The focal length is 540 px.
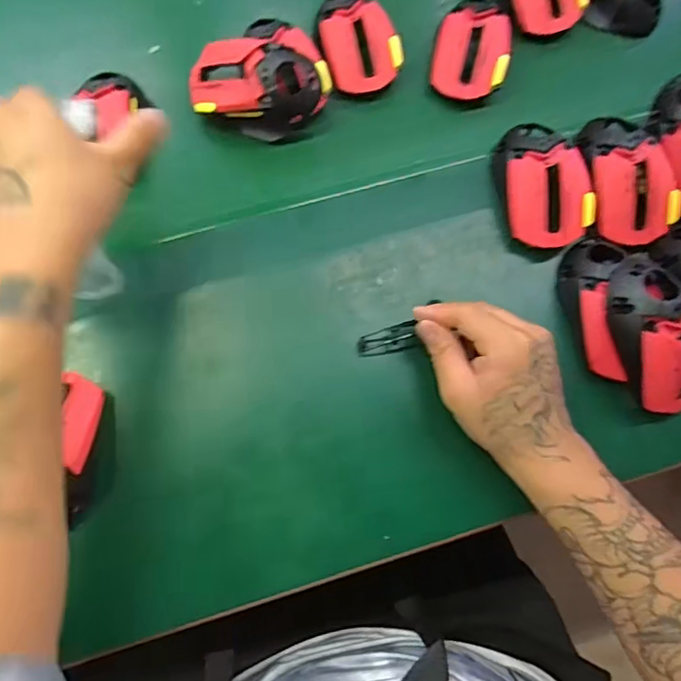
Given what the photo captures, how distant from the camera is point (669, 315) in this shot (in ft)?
1.374

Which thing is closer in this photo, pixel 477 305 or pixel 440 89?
pixel 477 305

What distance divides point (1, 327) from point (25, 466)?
7.3 centimetres

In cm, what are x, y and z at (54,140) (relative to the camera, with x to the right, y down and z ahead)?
(-16.5, -11.4, 30.5)

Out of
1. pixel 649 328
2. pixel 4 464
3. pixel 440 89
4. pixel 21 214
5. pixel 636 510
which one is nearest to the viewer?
pixel 4 464

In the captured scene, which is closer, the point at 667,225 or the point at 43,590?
the point at 43,590

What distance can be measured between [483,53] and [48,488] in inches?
19.41

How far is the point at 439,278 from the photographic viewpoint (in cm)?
46.9

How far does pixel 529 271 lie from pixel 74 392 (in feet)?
1.253

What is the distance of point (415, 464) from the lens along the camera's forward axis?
0.417 meters

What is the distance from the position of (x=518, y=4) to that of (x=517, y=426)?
1.325 feet

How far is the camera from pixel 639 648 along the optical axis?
14.20 inches

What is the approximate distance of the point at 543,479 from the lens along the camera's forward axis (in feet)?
1.264

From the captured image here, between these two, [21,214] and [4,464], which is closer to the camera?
[4,464]

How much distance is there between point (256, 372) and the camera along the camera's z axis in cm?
46.2

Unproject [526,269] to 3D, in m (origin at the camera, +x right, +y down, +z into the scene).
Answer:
(0.156, -0.059, 0.482)

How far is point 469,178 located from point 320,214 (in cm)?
13.4

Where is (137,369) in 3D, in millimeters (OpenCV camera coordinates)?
(-179, 26, 462)

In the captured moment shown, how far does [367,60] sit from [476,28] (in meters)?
0.099

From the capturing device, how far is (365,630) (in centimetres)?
46.4

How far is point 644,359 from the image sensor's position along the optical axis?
420 mm

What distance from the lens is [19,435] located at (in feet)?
0.877

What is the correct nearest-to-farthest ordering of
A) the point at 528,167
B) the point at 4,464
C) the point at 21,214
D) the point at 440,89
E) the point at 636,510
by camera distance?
the point at 4,464 → the point at 21,214 → the point at 636,510 → the point at 528,167 → the point at 440,89
